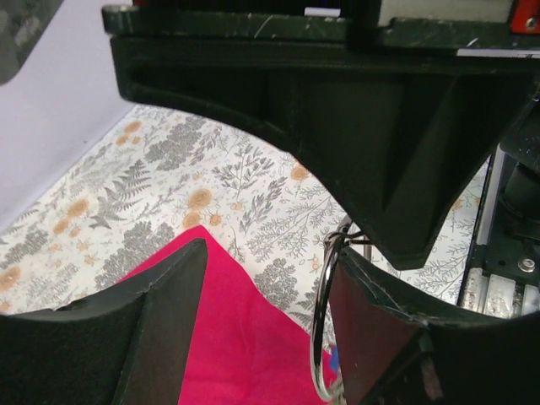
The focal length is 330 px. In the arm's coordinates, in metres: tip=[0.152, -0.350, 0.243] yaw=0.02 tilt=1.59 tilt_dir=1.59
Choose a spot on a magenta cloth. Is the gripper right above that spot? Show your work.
Magenta cloth: pixel (248, 359)
Spot straight below the gripper: (318, 375)
Offset right in the picture ≈ -0.068 m
Offset up in the picture ≈ 0.015 m
Picture right, in the arm's axes = (cos(yaw), sin(yaw)) = (cos(0.02), sin(0.02)) = (1.000, 0.020)
Picture up, in the arm's axes = (-sin(yaw), cos(yaw)) = (-0.020, 1.000)
Move = offset right * picture right + offset up * picture up = -0.068 * (1.000, 0.020) + 0.015 * (-0.020, 1.000) = (-0.068, 0.014) m
Goal = tip + move = (0.152, -0.350) + (-0.068, 0.014) = (0.084, -0.336) m
Distance to move = sqrt((-0.068)^2 + 0.014^2) = 0.069 m
Lined up (within 0.02 m)? 0.069 >= 0.02, so no
